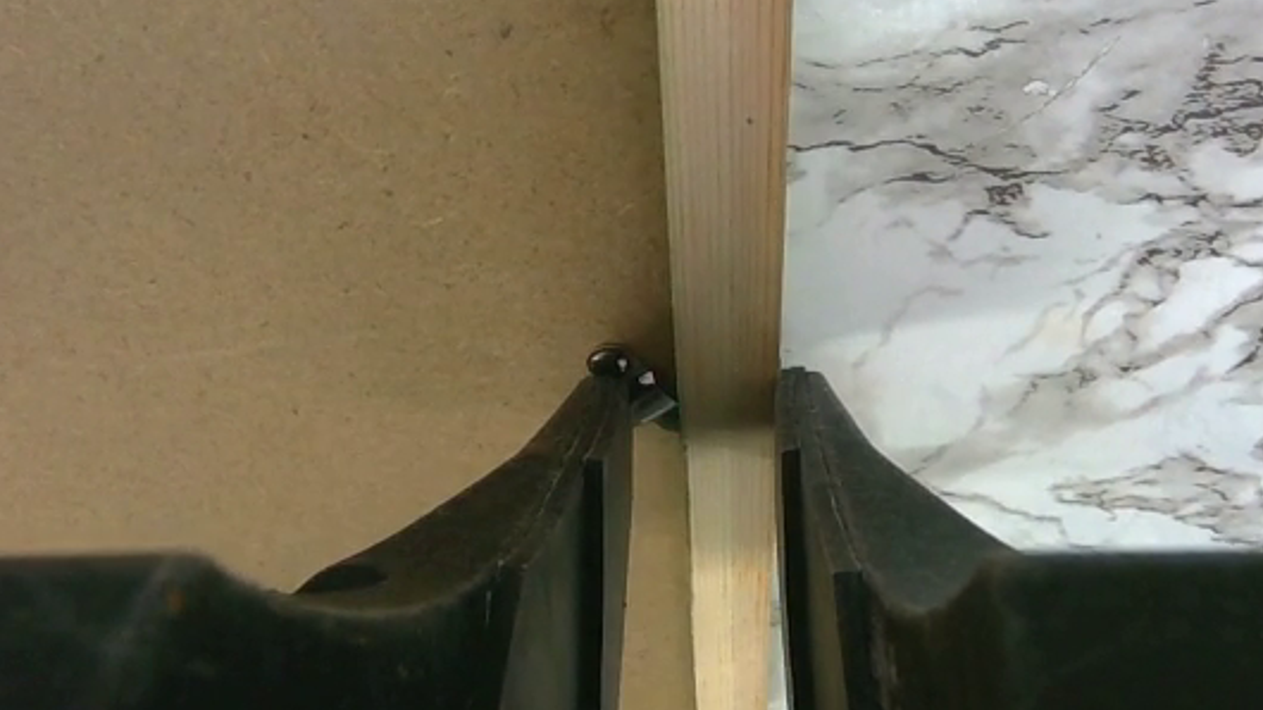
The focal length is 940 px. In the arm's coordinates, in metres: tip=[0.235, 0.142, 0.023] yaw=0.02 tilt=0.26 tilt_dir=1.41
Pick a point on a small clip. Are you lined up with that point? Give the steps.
Small clip: pixel (625, 370)
Where the gripper would land: (707, 395)
Gap right in the picture ≈ -0.013 m
Gap up in the picture ≈ 0.005 m
Picture right, in the arm's axes = (cos(yaw), sin(yaw)) = (cos(0.02), sin(0.02)) = (1.000, 0.020)
Picture up, in the arm's axes = (-sin(yaw), cos(yaw)) = (-0.020, 1.000)
Move = gap right · picture right + gap up · picture up = -0.013 · (1.000, 0.020) + 0.005 · (-0.020, 1.000) = (-0.013, 0.005) m
Target = tip + move = (0.235, 0.142) + (-0.013, 0.005) = (0.222, 0.147) m
Distance to move = √((-0.013)² + 0.005²) = 0.014 m
Lined up (within 0.02 m)? 0.014 < 0.02, so yes
